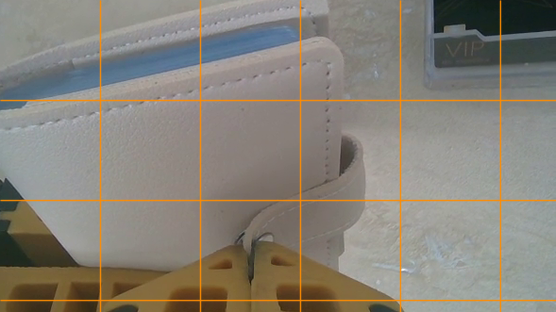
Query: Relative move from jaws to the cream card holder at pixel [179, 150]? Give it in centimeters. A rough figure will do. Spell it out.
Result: left: two centimetres; up: three centimetres; back: zero centimetres
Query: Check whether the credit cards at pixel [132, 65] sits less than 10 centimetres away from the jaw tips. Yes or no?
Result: yes
